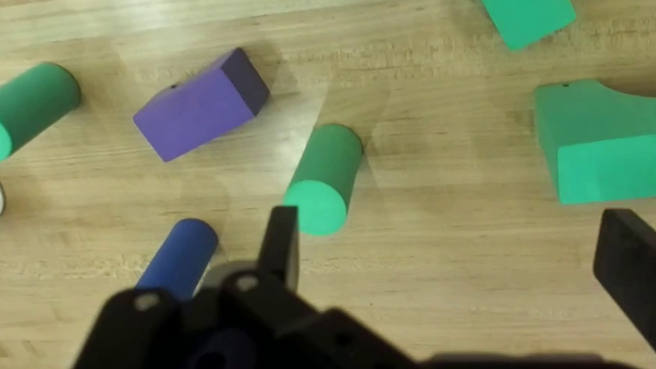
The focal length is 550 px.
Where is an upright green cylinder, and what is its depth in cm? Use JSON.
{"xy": [328, 170], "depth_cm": 32.5}
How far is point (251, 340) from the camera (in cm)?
10.5
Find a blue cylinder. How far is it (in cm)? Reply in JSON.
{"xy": [180, 258], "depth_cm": 40.3}
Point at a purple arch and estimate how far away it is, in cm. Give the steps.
Location: (198, 112)
Edges: (147, 140), (258, 74)
Apparent size = sqrt((258 - 147)**2 + (140 - 74)**2) = 129 px
Real size ~ 8.3 cm
Depth = focal length * real size / apparent size = 550 * 8.3 / 129 = 35.4 cm
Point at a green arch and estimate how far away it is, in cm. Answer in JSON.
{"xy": [625, 159], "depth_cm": 27.5}
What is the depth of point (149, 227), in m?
0.451
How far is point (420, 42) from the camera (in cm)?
33.7
